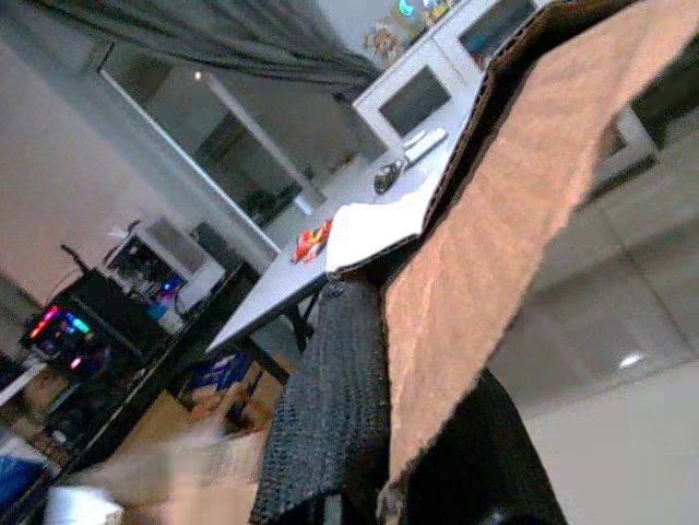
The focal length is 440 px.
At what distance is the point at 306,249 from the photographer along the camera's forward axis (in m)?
1.01

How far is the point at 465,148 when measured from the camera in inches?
2.81

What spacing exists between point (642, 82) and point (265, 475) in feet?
0.23

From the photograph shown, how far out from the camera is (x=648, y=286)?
47.04 inches

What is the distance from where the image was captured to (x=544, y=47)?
6.6 cm

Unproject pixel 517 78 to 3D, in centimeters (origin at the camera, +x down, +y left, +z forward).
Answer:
(-2.8, -2.6, 6.8)

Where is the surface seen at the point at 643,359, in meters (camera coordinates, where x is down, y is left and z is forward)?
(0.241, -0.702, 1.048)

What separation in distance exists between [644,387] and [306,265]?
2.668ft

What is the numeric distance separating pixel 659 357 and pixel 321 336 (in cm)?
121.8

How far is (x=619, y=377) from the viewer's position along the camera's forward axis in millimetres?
1056

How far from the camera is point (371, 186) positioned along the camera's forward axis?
3.603 ft

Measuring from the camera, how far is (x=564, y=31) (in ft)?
0.21

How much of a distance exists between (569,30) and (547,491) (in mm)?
67

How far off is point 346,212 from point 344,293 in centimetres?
4.1

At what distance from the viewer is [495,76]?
6.8cm

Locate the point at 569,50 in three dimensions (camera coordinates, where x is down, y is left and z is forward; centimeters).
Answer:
(-2.9, -3.1, 6.2)

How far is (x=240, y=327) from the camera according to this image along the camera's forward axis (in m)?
0.96
